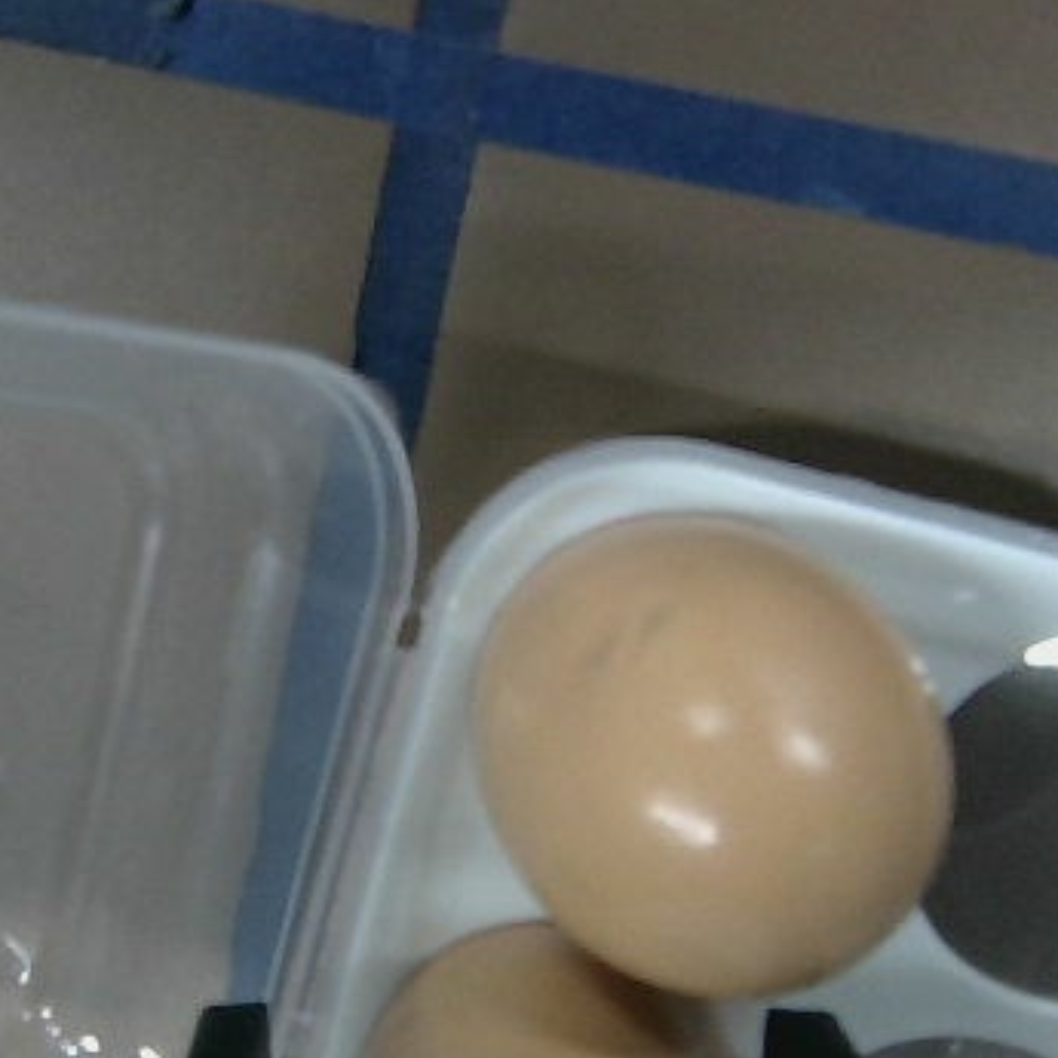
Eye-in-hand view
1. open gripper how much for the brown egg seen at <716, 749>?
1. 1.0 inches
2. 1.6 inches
2
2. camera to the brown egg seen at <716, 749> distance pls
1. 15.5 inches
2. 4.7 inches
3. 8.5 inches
2
